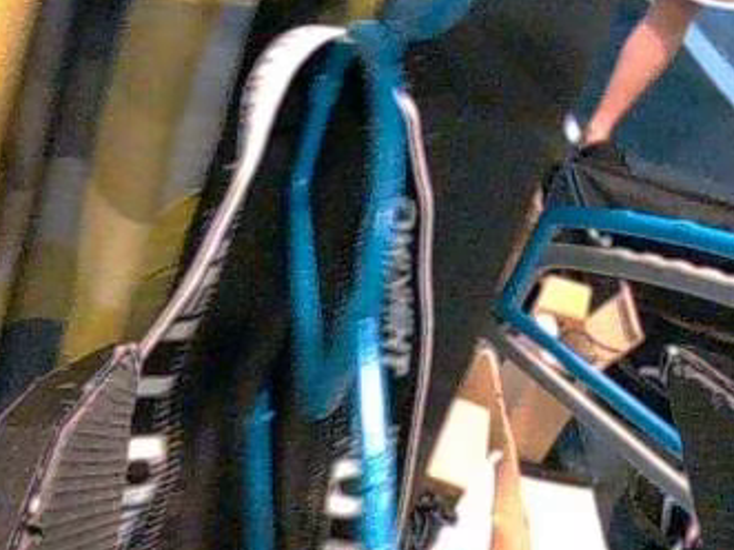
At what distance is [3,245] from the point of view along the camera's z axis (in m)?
0.242

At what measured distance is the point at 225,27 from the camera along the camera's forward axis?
0.210 m

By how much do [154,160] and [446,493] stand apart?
2.541 ft

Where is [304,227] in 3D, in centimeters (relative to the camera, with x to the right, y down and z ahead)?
(-1.4, -1.0, 19.6)

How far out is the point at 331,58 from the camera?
18.4 centimetres

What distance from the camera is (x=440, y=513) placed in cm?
94.6

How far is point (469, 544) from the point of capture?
3.143 feet

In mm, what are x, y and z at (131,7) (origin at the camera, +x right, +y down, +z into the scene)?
(-55, -62, 205)

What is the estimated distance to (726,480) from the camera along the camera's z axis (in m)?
0.098

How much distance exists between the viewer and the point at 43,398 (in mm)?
97

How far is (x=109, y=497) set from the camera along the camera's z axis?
0.094m

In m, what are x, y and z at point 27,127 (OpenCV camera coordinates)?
(-0.085, -0.037, 0.221)

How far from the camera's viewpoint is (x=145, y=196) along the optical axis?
0.235m
